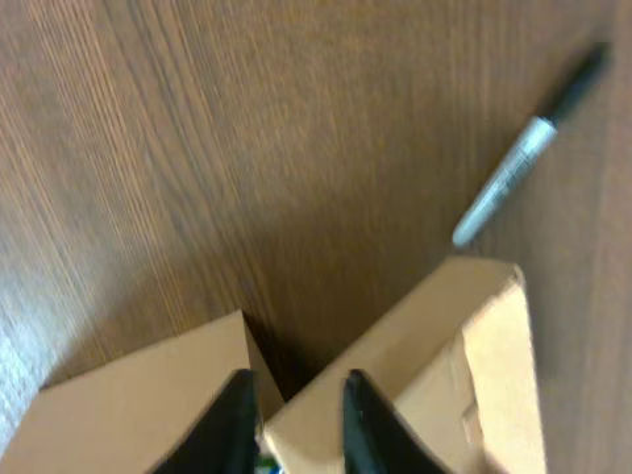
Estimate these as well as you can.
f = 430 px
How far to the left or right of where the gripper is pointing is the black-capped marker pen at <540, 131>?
14.4 cm to the right to line up with the black-capped marker pen at <540, 131>.

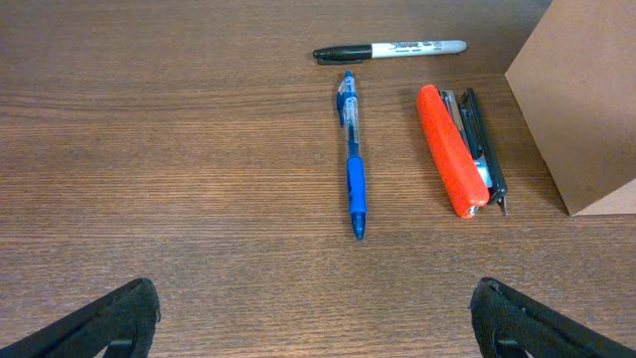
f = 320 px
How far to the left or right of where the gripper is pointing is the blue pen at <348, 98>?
2.3 cm to the right to line up with the blue pen at <348, 98>.

